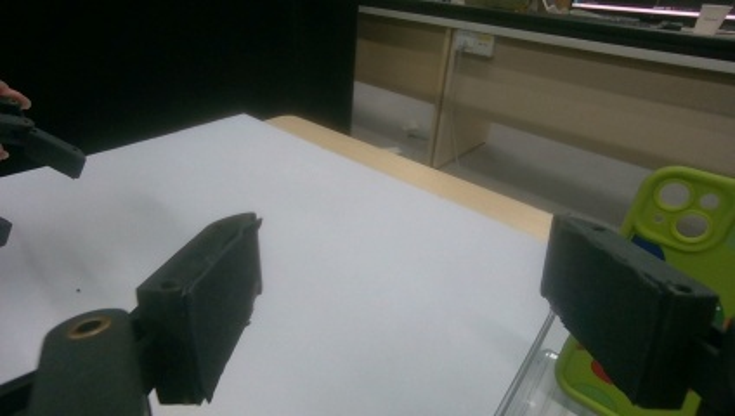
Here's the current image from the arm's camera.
Is the distance from the camera to the phone at (685, 208) smaller than the distance from the camera to pixel (19, 363)? (yes/no)
Answer:
yes
Pixel (361, 115) or pixel (439, 307), farther from camera?
Answer:
From the camera's viewpoint, the farther of pixel (361, 115) and pixel (439, 307) is pixel (361, 115).
Is the camera closer to pixel (543, 117) than to pixel (607, 250)? (yes/no)
Answer:
no
How far is pixel (207, 144) from where the picture was taken? Use centimetres.
Answer:
The distance from the camera to pixel (207, 144) is 54.4 cm.
What's the depth of pixel (328, 39) in this frame? Use centimetres.
Answer:
Pixel (328, 39) sits 146.9 cm from the camera.
